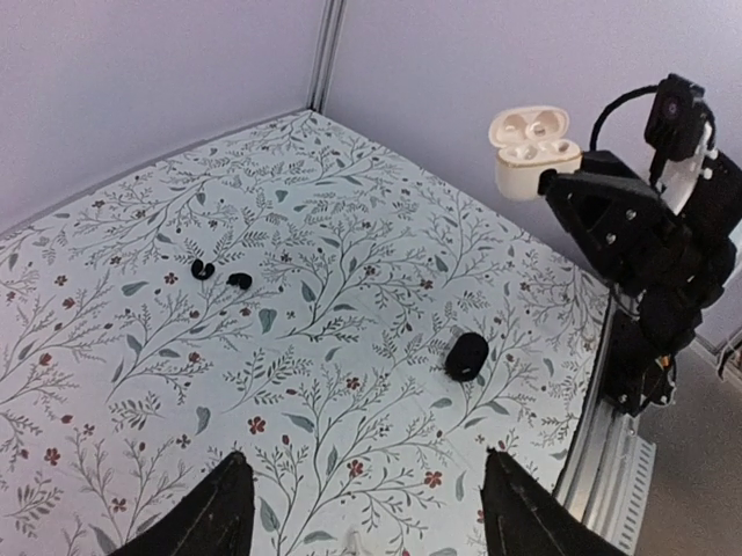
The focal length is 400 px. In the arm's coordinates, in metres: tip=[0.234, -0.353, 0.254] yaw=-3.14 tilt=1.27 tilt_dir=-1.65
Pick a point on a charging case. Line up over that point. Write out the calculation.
Charging case: pixel (526, 136)
Going straight down, the gripper lands at: (290, 554)
Gap right in the picture ≈ 0.083 m
Gap up in the picture ≈ 0.173 m
Picture right, in the arm's axes = (cos(yaw), sin(yaw)) = (cos(-3.14), sin(-3.14)) = (-1.000, -0.002)
Picture up, in the arm's axes = (-sin(yaw), cos(yaw)) = (0.002, -1.000)
Move = gap right × picture right + gap up × picture up = 0.083 × (-1.000, -0.002) + 0.173 × (0.002, -1.000) = (-0.083, -0.173) m
New position = tip + move = (0.234, -0.353) + (-0.083, -0.173) = (0.151, -0.526) m
Distance to move = √((-0.083)² + (-0.173)²) = 0.192 m
Lined up already (within 0.02 m)? 0.192 ≥ 0.02, so no
